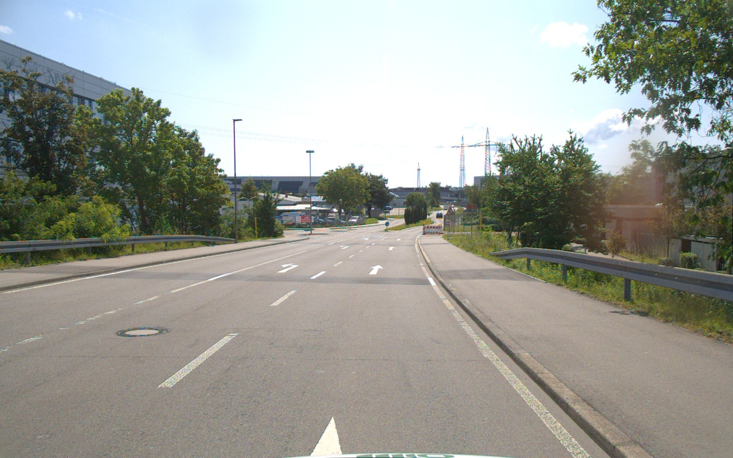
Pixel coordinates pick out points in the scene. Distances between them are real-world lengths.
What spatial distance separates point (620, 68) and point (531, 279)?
5637 mm

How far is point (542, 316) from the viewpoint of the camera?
9.53 m

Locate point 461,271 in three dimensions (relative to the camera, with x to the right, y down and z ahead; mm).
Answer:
(2711, 1352, 18815)

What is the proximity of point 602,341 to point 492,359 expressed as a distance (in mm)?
1511

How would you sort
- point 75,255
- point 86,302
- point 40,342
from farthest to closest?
point 75,255
point 86,302
point 40,342

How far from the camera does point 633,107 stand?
13.3 m

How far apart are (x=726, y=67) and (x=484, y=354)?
9122 millimetres

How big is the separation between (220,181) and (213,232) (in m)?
4.50

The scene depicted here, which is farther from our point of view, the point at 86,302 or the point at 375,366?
the point at 86,302

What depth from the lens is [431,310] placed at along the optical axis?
11141 millimetres

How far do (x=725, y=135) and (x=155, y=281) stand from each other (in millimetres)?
15543

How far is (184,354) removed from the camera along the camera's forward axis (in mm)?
7220

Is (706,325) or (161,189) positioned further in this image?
(161,189)

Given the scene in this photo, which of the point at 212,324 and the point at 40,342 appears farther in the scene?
the point at 212,324

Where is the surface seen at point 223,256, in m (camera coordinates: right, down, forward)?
(-6.83, 1.37, 28.24)

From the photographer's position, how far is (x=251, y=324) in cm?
933

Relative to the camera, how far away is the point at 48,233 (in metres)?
21.5

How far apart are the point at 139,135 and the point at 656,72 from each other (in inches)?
1091

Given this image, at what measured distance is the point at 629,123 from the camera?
522 inches

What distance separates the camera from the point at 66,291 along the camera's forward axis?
13.5 metres

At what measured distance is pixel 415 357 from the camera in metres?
7.17

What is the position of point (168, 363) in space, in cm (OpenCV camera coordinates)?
(-222, 143, 670)

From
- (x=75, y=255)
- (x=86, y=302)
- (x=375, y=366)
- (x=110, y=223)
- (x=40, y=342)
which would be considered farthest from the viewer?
(x=110, y=223)
